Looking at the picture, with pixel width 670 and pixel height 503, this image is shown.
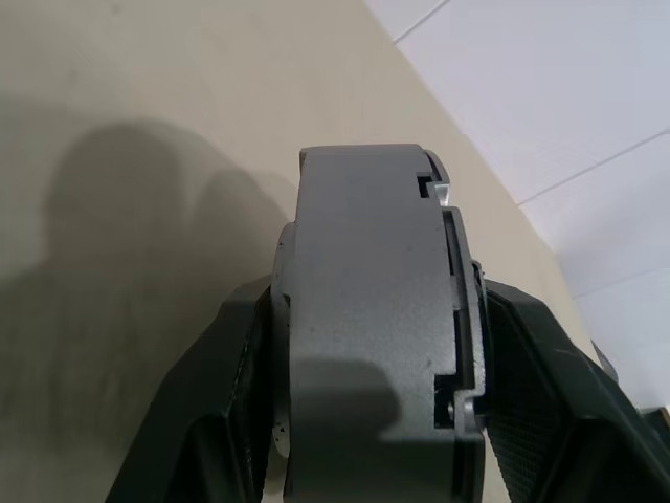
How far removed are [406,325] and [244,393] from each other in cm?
2.8

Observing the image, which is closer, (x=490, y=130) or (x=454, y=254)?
(x=454, y=254)

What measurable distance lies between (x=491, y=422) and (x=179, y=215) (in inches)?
3.84

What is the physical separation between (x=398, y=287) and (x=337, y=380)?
0.019 m

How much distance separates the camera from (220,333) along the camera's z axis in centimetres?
7.2

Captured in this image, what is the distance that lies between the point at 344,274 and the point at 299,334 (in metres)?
0.013

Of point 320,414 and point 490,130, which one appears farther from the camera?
point 490,130

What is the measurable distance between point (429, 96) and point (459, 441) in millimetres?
496

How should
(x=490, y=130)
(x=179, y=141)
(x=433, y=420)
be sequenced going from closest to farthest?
(x=433, y=420) → (x=179, y=141) → (x=490, y=130)

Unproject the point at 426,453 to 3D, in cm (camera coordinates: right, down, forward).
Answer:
(1.5, 3.3, 6.6)

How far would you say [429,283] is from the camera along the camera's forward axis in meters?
0.072

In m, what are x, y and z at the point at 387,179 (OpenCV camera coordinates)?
(0.012, -0.016, 0.088)

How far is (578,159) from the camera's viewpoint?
0.607 meters

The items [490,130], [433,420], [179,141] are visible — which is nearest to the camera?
[433,420]

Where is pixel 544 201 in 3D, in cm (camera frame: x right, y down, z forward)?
(35.7, -8.4, 67.7)

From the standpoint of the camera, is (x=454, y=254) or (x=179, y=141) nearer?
(x=454, y=254)

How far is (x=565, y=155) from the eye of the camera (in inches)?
23.72

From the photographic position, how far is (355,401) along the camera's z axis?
0.216 feet

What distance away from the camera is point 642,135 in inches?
22.45

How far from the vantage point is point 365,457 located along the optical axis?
0.067m

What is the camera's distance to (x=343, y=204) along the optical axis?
8.3 cm

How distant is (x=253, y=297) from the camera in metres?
0.082
